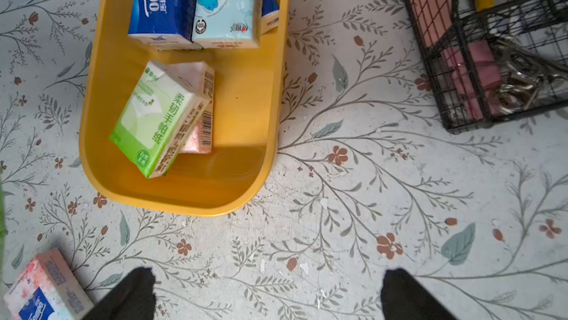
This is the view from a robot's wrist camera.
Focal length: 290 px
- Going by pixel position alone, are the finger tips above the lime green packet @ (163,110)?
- No.
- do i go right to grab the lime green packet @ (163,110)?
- no
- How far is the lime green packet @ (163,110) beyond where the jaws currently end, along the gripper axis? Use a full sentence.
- In the pointing direction, the distance still to close between the jaws and the lime green packet @ (163,110) is 5.5 inches.
